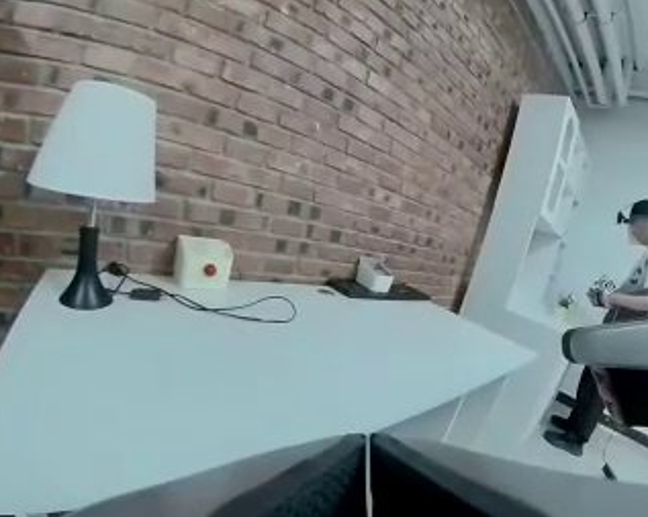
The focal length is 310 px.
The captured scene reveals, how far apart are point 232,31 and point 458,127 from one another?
1015mm

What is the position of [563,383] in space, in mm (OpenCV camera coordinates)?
(1961, 1016, 1977)

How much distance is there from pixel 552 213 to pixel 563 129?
45.6 cm

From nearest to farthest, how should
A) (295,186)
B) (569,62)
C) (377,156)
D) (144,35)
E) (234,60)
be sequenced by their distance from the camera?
(144,35), (234,60), (295,186), (377,156), (569,62)

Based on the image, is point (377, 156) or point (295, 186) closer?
point (295, 186)

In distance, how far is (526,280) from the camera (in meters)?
1.879

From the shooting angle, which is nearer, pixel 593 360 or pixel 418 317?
pixel 593 360

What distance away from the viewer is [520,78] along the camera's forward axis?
1467mm

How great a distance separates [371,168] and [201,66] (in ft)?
2.001

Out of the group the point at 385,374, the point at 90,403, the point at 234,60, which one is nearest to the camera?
the point at 90,403

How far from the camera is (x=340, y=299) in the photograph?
922 mm

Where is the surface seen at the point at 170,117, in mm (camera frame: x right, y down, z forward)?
(-357, -328, 663)

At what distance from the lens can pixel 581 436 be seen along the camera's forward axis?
4.284 feet

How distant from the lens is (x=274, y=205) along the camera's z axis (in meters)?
0.881

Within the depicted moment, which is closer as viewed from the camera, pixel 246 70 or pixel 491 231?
pixel 246 70

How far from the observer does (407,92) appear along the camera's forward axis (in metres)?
1.039

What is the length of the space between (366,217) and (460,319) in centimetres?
50.6

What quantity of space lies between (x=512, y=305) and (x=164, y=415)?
5.329 feet

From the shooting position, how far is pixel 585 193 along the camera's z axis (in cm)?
196.7

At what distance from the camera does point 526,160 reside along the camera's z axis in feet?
4.529

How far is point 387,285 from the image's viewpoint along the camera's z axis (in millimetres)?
1072

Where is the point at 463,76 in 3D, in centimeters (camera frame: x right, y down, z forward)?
(59.0, -81.7, 118.2)

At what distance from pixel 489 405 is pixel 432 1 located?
1517 millimetres
